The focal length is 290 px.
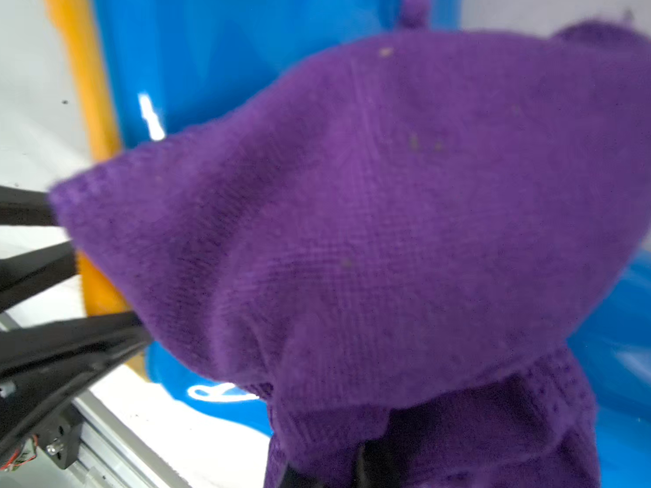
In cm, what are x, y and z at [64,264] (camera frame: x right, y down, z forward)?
(-10.5, 0.8, 12.4)

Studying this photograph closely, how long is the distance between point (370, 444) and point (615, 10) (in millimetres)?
120

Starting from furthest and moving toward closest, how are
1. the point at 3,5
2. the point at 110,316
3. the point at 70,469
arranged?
1. the point at 70,469
2. the point at 3,5
3. the point at 110,316

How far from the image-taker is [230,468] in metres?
0.198

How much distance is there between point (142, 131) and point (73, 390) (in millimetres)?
84

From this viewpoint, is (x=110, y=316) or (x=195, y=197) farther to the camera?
(x=110, y=316)

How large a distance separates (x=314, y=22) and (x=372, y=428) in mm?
81

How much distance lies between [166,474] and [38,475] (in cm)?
19.9

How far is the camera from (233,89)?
0.207 feet

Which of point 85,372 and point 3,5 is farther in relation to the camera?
point 3,5

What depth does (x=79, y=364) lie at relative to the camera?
0.093 meters

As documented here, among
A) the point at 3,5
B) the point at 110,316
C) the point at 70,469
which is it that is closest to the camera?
the point at 110,316

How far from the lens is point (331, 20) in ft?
0.202

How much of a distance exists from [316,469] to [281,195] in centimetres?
5.3

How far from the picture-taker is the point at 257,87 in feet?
0.209

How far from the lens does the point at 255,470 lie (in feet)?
0.619

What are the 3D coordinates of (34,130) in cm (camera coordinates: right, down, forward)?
(-18.0, -6.6, 19.0)

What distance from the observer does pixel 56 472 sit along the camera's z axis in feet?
0.992

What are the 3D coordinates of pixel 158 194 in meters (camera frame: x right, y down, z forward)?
(-0.033, -0.009, 0.060)

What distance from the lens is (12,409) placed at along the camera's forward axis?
9.2cm

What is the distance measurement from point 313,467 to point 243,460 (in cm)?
16.1

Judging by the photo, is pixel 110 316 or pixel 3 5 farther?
pixel 3 5

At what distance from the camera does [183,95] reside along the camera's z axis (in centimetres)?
6.2
